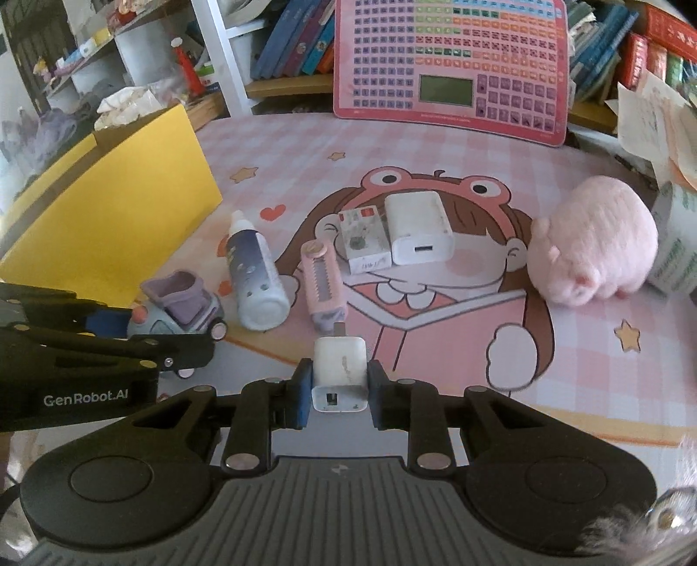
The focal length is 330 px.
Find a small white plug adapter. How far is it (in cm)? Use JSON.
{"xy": [340, 370], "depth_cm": 13.3}
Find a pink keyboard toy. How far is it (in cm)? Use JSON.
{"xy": [451, 60], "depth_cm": 31.7}
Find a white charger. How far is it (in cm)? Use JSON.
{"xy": [417, 229], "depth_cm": 21.2}
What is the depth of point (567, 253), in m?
0.15
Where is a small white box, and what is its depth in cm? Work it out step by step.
Pixel: (363, 240)
Opposite edges: (344, 244), (386, 235)
Span in pixels = sqrt((386 - 344)^2 + (244 - 235)^2) = 43 px
Physical span ≈ 3.0 cm
Depth = focal length * physical span / span in pixels = 330 * 3.0 / 43 = 23.0 cm
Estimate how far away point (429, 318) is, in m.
0.20
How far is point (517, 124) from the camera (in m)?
0.32
